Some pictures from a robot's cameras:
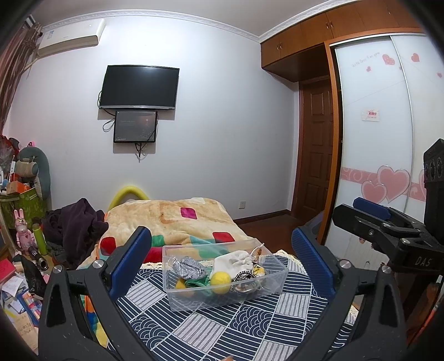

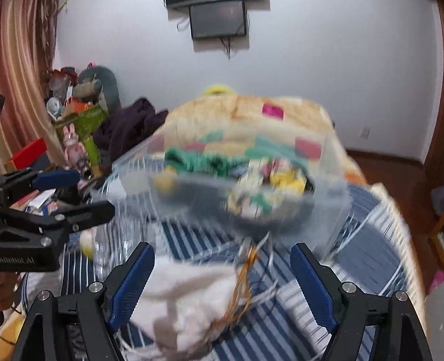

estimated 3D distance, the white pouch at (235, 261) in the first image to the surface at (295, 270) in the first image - 181 mm.
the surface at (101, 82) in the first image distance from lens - 1108 mm.
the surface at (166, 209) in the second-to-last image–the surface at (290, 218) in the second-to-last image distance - 2030 mm.
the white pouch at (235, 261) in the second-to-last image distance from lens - 355 mm.
